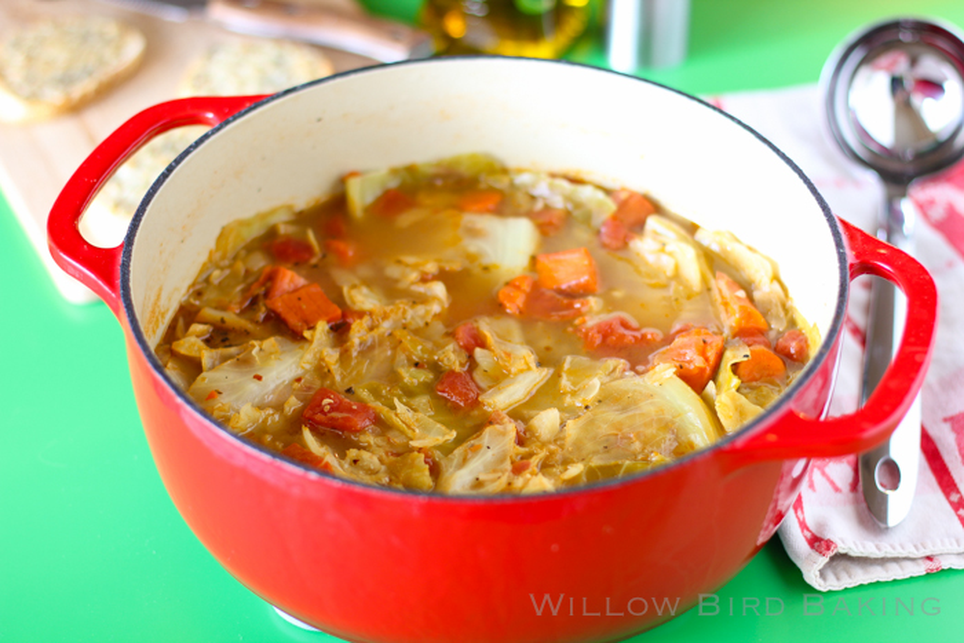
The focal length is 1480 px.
What distance separates the spot at [103, 4] from the camera? About 84.0 centimeters.
What distance separates the red enamel pot handle at [890, 386] from the camera? About 44.7 centimeters.
What distance separates the diced tomato piece at [616, 333] from the camera? About 56.5 centimeters.
What distance separates the spot at [201, 285] from the camera? About 58.9 centimeters.
What distance separates the spot at [302, 320] from the camera? About 56.7 centimeters.
